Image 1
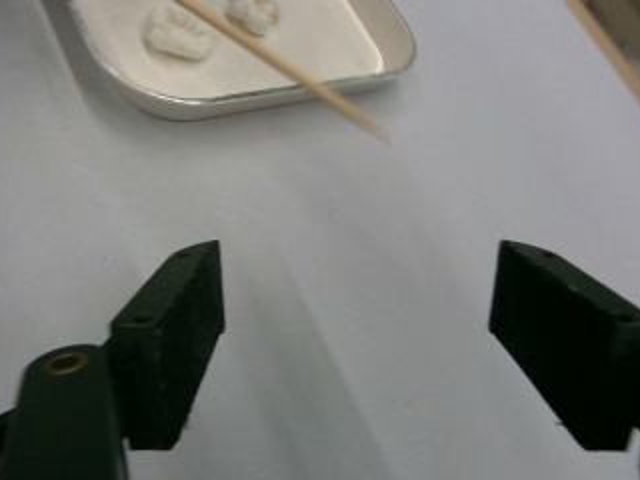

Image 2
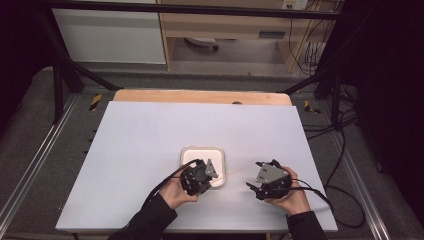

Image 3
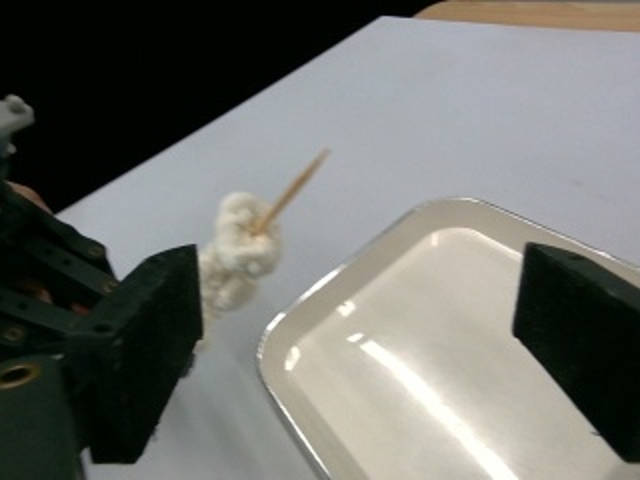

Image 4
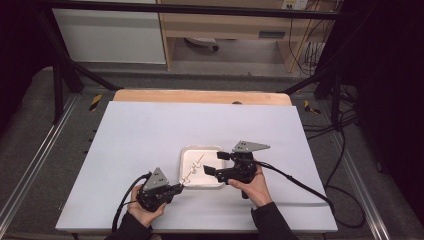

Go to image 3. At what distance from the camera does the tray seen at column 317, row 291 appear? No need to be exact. Approximately 235 mm.
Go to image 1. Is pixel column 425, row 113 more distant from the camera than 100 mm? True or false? True
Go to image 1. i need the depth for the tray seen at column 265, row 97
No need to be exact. It's 164 mm away.
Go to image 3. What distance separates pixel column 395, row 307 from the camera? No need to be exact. I'd estimate 229 mm.
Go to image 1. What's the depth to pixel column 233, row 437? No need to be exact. 127 mm from the camera.
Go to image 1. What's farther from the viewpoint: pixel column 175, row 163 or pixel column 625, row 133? Pixel column 625, row 133, I'd say.
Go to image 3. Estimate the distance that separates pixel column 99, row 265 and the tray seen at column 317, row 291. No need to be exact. 109 mm or so.
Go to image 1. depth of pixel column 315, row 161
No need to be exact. That's 183 mm.
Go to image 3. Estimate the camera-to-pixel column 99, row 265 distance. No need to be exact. Somewhere near 206 mm.
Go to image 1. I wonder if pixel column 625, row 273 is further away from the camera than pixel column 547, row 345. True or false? True
